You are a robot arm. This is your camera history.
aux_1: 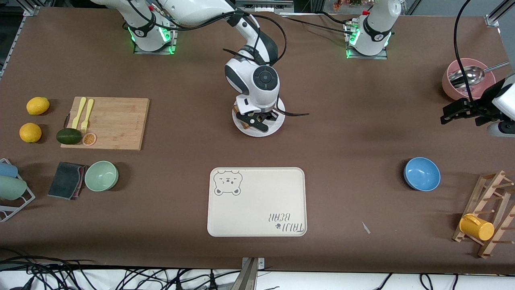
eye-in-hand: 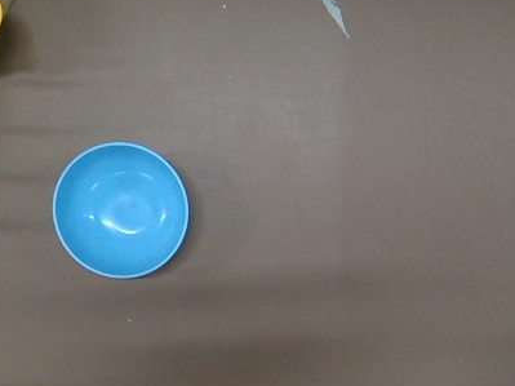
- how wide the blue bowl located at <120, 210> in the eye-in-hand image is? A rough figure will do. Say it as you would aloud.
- One hundred thirty-five millimetres
